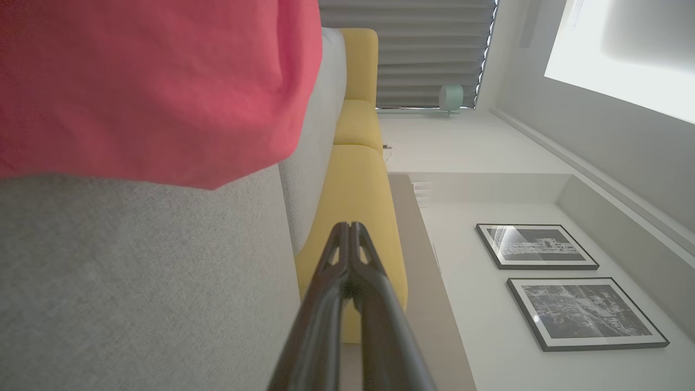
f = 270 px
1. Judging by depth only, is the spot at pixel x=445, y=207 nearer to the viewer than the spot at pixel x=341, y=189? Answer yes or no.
No.
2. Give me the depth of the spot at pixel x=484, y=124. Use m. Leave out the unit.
3.11
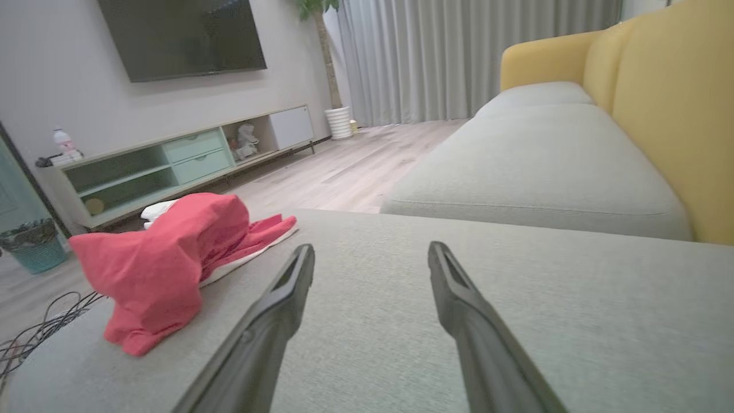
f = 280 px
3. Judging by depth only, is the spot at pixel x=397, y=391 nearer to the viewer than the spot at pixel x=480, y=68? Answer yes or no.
Yes.
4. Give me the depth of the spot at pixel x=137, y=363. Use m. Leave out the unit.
0.28
